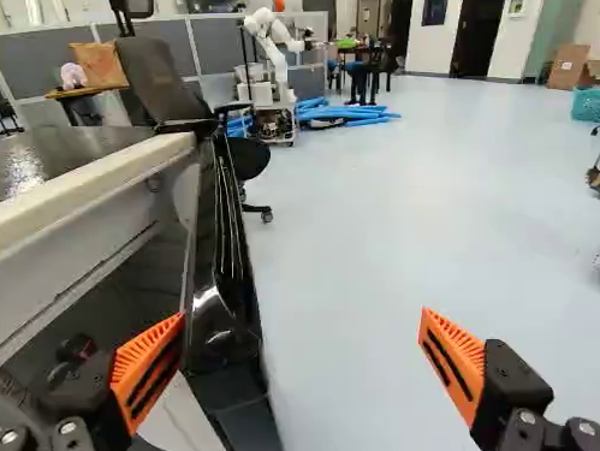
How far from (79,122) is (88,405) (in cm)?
360.8

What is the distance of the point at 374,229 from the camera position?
168.9 centimetres

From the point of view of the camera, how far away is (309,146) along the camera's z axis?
3188 millimetres

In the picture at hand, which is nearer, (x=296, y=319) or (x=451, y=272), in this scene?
(x=296, y=319)

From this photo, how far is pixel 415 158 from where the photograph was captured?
269.4 cm

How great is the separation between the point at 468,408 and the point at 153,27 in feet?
12.865

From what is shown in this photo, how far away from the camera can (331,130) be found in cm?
366.3

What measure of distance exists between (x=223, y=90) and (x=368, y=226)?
2828mm

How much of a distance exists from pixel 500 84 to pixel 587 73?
1469 mm

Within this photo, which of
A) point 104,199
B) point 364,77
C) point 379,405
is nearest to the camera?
point 104,199

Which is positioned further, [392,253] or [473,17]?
[473,17]

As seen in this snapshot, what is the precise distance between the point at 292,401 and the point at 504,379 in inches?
35.35

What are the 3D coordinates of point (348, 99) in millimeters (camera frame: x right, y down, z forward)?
(779, -2005, 4817)

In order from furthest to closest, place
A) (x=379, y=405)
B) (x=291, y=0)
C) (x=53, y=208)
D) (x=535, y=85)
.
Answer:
(x=291, y=0) > (x=535, y=85) > (x=379, y=405) > (x=53, y=208)

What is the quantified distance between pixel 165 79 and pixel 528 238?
208.1 centimetres

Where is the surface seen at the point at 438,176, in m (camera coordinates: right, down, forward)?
(1.102, -0.384, 2.305)

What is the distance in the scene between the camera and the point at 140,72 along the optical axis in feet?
4.653

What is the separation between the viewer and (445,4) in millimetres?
6581

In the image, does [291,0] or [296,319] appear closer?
[296,319]

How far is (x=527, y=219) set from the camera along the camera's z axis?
168.1 cm

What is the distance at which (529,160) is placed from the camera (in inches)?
97.47

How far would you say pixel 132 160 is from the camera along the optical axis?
37.3 cm

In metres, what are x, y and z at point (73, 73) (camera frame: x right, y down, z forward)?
(-1.922, -1.280, 2.592)
